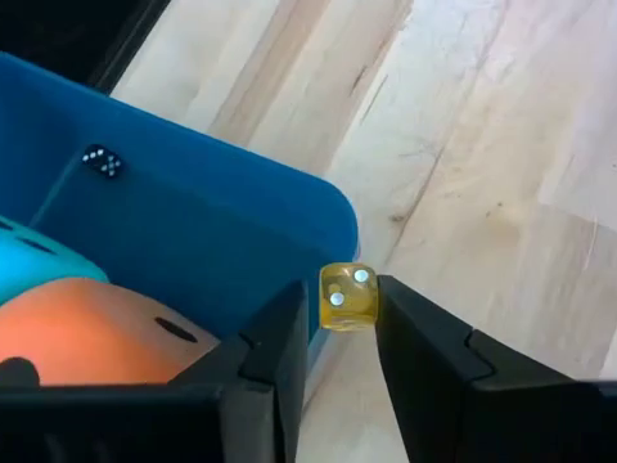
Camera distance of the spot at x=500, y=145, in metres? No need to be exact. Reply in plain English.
The spot at x=500, y=145 is at a depth of 0.19 metres.

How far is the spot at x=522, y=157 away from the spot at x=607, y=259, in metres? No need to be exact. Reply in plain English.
Measured in 3D, the distance from the spot at x=522, y=157 to the spot at x=607, y=259 is 0.05 metres.

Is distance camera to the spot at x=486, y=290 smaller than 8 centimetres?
nope

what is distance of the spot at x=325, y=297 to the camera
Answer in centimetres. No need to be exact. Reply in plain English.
The distance from the camera to the spot at x=325, y=297 is 10 centimetres.

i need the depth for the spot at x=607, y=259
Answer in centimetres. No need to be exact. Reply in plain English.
The camera is separated from the spot at x=607, y=259 by 17 centimetres.

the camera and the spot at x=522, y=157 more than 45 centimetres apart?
nope

